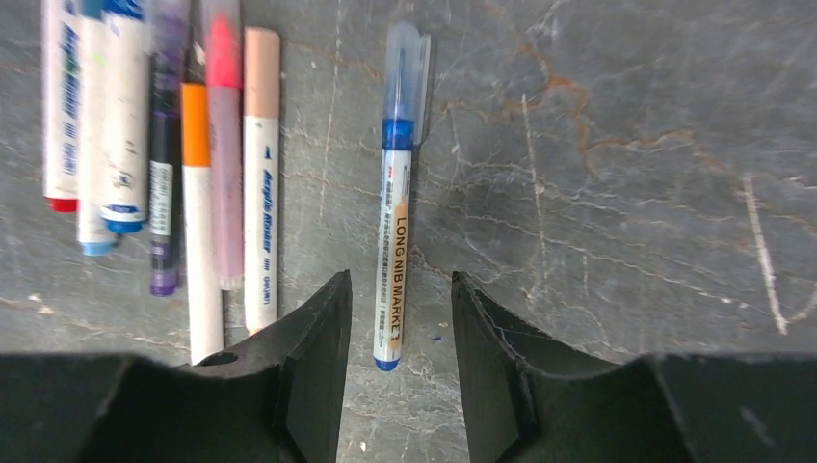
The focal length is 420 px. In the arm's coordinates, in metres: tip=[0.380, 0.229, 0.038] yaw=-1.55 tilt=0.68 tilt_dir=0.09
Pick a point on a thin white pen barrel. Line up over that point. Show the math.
Thin white pen barrel: pixel (392, 250)
Spot straight below the gripper: (404, 268)
Error right in the picture: about -0.005 m
Error up in the picture: about 0.008 m
Picture right, in the arm's axes = (cos(yaw), sin(yaw)) = (cos(-1.55), sin(-1.55)) = (0.021, -1.000)
Picture up, in the arm's axes = (-sin(yaw), cos(yaw)) = (1.000, 0.021)
Move = error right * picture right + error up * picture up = -0.005 * (0.021, -1.000) + 0.008 * (1.000, 0.021) = (0.008, 0.005) m
Goal = tip + move = (0.380, 0.229) + (0.008, 0.005) = (0.388, 0.234) m
Distance to move = sqrt(0.008^2 + 0.005^2) = 0.009 m
Lined up to begin with (within 0.02 m)? 0.009 < 0.02, so yes
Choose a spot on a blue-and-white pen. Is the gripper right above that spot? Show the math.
Blue-and-white pen: pixel (407, 43)
Spot straight below the gripper: (404, 268)
Error right in the picture: about 0.001 m
Error up in the picture: about 0.084 m
Picture right, in the arm's axes = (cos(yaw), sin(yaw)) = (cos(-1.55), sin(-1.55)) = (0.021, -1.000)
Picture up, in the arm's axes = (-sin(yaw), cos(yaw)) = (1.000, 0.021)
Move = error right * picture right + error up * picture up = 0.001 * (0.021, -1.000) + 0.084 * (1.000, 0.021) = (0.084, 0.001) m
Goal = tip + move = (0.380, 0.229) + (0.084, 0.001) = (0.464, 0.230) m
Distance to move = sqrt(0.084^2 + 0.001^2) = 0.084 m
Lined up (within 0.02 m)? 0.084 >= 0.02, so no
